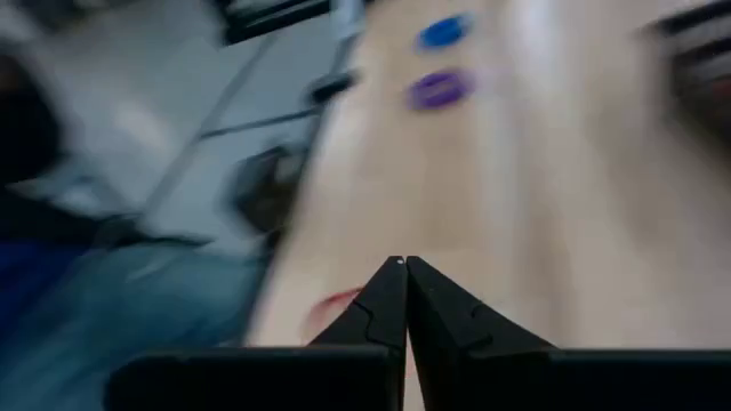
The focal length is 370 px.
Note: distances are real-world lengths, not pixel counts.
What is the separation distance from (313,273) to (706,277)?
212 mm

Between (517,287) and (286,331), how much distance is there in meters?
0.139

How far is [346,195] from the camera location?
0.958ft

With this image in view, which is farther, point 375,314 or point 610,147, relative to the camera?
point 610,147

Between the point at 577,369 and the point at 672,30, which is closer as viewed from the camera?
the point at 577,369

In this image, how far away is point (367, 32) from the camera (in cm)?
48.8

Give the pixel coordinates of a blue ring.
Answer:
[444, 31]

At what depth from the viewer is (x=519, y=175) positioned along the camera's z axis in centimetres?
24.9

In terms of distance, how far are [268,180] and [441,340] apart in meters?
0.227

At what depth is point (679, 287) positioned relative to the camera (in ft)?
0.569

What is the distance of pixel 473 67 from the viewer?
1.152 feet

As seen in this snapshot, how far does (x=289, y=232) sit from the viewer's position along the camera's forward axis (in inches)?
11.29

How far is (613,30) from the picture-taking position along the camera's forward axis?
0.318 metres

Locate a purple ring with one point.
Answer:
(440, 87)

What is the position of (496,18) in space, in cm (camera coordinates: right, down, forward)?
(14.0, -20.5, 39.8)

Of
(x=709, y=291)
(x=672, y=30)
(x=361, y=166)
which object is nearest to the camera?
(x=709, y=291)

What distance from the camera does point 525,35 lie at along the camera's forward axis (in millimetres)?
357

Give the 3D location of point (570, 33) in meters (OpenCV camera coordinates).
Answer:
(0.186, -0.159, 0.335)

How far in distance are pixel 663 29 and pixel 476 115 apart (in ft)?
0.410
